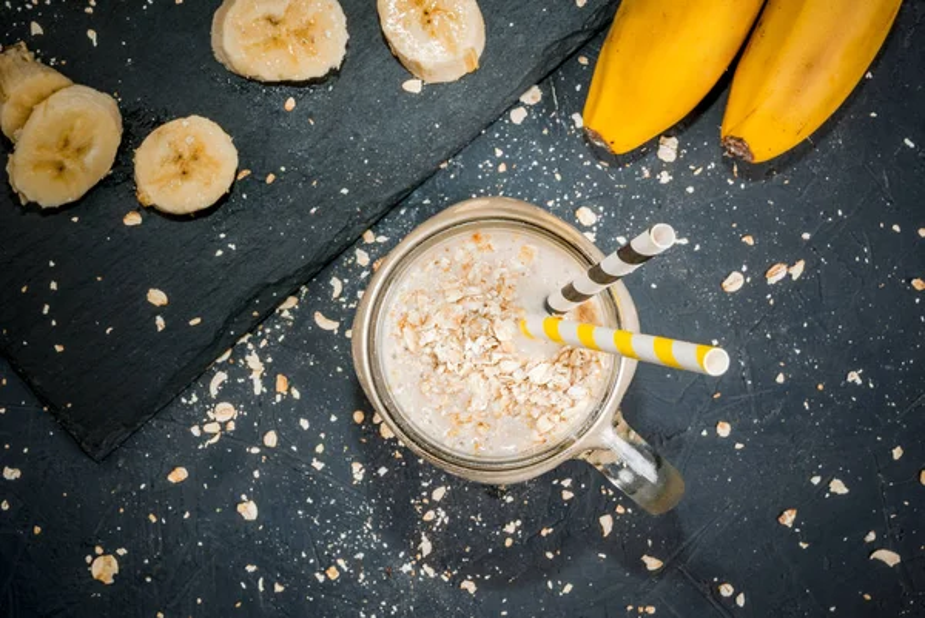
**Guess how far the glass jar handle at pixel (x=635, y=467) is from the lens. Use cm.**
The depth is 36.9 cm.

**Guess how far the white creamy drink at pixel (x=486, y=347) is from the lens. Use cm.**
The depth is 36.0 cm.

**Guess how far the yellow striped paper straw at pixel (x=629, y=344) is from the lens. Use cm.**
The depth is 31.6 cm.

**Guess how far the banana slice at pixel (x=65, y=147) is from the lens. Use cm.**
The depth is 38.7 cm.

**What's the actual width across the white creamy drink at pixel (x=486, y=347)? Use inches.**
Looks like 2.6 in.

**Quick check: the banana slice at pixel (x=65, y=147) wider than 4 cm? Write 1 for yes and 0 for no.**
0

